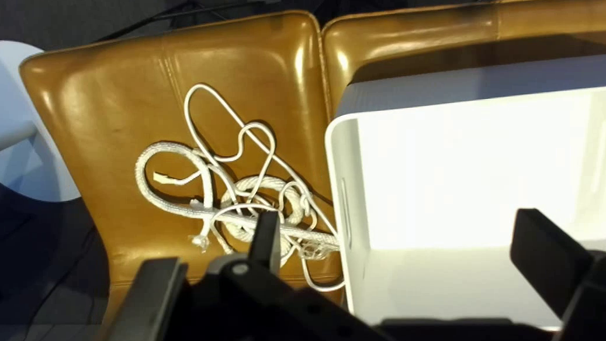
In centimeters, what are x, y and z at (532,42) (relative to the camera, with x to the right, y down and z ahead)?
(28.4, -15.8, 52.3)

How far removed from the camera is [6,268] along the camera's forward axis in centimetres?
189.7

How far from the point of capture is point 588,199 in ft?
1.89

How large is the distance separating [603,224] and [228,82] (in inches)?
22.14

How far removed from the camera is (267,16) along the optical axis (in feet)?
1.87

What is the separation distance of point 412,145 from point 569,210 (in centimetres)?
24.2

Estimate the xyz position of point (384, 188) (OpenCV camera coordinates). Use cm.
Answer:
(12.0, 2.6, 62.7)

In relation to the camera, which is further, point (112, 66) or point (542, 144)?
point (112, 66)

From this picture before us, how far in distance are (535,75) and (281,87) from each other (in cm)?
31.2

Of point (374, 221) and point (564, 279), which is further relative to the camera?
point (374, 221)

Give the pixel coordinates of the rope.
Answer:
(243, 220)

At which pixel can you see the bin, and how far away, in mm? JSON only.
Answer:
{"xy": [474, 89], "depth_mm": 431}

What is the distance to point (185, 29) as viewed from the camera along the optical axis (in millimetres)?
612

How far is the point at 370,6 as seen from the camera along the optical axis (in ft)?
3.62

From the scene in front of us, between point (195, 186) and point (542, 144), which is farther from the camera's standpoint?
point (195, 186)

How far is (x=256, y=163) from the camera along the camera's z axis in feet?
2.14

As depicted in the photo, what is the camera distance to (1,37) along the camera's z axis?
4.862ft

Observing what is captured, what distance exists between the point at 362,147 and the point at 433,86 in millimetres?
164

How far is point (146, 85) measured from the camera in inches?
25.00
